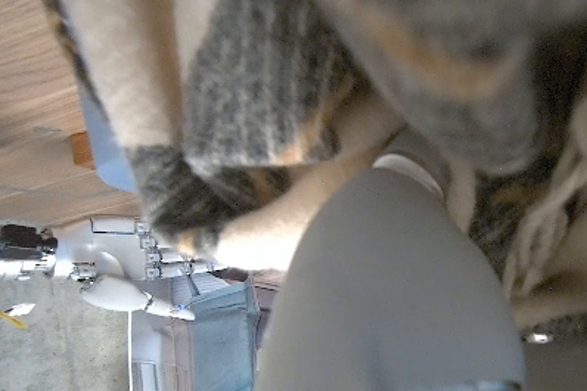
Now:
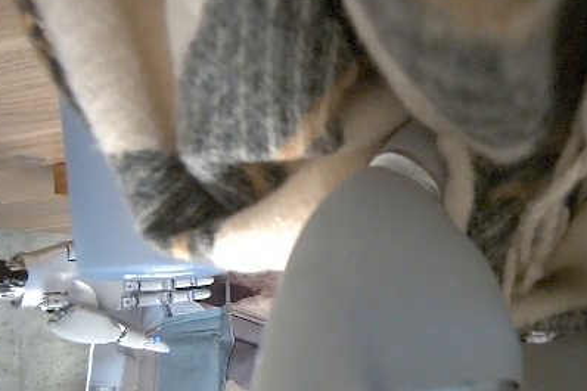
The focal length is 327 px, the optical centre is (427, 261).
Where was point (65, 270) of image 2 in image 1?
[91, 242]
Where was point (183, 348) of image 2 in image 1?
[213, 324]
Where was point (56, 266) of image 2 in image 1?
[82, 237]
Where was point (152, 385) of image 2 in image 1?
[188, 361]
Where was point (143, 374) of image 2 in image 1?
[179, 350]
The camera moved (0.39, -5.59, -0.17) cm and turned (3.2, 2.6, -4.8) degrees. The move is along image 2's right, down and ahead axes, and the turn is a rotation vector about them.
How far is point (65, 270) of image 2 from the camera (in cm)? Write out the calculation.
In image 1: (91, 242)
Lens distortion: small
Corrected for the turn = (91, 242) rotated by (-3.2, -2.6, 4.8) degrees = (63, 230)
Parallax in y = 230 - 270 = -40 px
Pixels from centre = 230 - 261 = -31 px
Depth = (focal length * move down - pixels from centre * move ahead) / parallax = (327 * (-5.59) - (-31) * (-0.17)) / (-40) = (-1827.93 - 5.27) / (-40) = -1833.2 / (-40) = 45.8 cm
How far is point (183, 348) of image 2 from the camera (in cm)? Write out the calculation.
In image 1: (213, 324)
Lens distortion: small, but non-square pixels can throw off triangulation
Depth ~ 86.2 cm
